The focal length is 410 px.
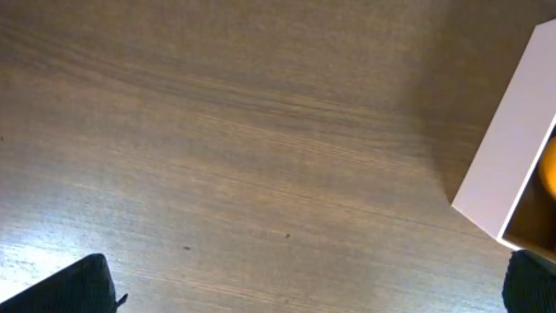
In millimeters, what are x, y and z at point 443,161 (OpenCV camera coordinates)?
(158, 5, 378)

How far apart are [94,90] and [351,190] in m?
0.266

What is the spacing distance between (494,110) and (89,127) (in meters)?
0.389

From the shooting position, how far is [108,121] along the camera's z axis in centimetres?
41.2

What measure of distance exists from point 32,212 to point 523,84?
47.7cm

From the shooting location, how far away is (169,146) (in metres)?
0.408

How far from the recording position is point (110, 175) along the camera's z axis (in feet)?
1.371

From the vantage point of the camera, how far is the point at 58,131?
419mm

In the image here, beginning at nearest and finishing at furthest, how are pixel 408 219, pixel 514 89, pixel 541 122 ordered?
pixel 541 122
pixel 514 89
pixel 408 219

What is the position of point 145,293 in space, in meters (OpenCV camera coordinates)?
(-0.130, 0.134, 0.429)

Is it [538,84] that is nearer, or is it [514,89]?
[538,84]

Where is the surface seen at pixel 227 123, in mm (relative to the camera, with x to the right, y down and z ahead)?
(-47, -32, 398)

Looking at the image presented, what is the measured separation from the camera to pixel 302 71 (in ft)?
1.260

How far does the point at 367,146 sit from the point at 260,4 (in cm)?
16.8

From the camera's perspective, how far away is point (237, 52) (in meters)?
0.389

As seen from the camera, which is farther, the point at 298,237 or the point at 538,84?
the point at 298,237

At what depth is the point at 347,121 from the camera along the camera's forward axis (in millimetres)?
384

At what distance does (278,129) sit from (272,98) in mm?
30

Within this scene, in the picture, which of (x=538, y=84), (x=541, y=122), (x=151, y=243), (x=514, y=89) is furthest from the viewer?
(x=151, y=243)

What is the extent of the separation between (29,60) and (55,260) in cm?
19.8

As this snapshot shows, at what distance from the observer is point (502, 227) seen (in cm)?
27.6

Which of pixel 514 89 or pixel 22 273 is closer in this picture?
pixel 514 89

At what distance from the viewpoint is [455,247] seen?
38.7 centimetres
